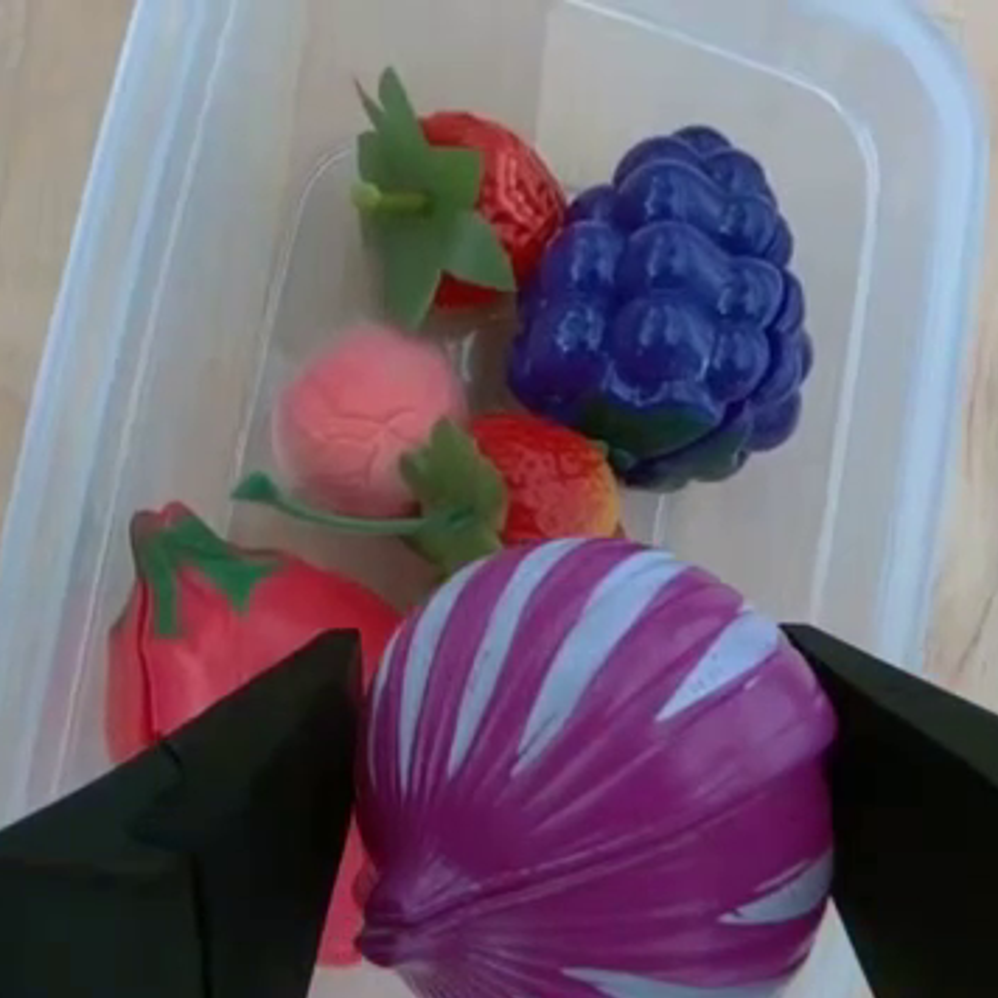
Input: gripper right or left of the pink berry at (357,416)?
Output: right
Input: The purple-and-white striped toy at (592,744) won't move. To reach it, does the pink berry at (357,416) go up or down in the image?
Output: down
Input: If the purple-and-white striped toy at (592,744) were picked up and set down at the pink berry at (357,416), which way would it have moved across the image: left or right?
Output: left
Input: If the gripper picked up the purple-and-white striped toy at (592,744), would it bring it closer to the camera or farther from the camera to place it at the pink berry at (357,416)?
Output: farther
